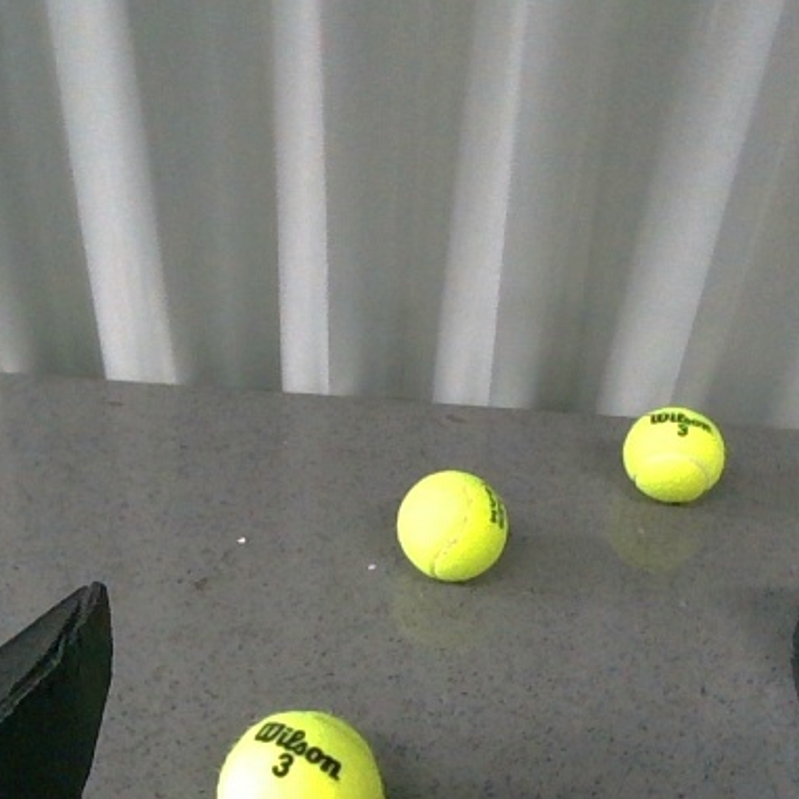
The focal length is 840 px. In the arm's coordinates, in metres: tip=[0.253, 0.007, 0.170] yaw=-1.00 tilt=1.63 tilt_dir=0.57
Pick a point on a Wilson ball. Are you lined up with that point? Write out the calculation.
Wilson ball: at (300, 795)
Going straight down, the gripper lands: below the picture
Offset right in the picture ≈ -0.030 m
Offset up in the picture ≈ 0.143 m
Picture right, in the arm's axes = (cos(yaw), sin(yaw)) = (cos(-1.00), sin(-1.00)) = (0.540, -0.841)
Picture up, in the arm's axes = (-sin(yaw), cos(yaw)) = (0.841, 0.540)
Move = offset right · picture right + offset up · picture up = -0.030 · (0.540, -0.841) + 0.143 · (0.841, 0.540) = (0.104, 0.102) m
Goal = tip + move = (0.253, 0.007) + (0.104, 0.102) = (0.357, 0.109) m
Distance to move = √(0.104² + 0.102²) = 0.146 m
Lined up (within 0.02 m)? 0.146 ≥ 0.02, so no
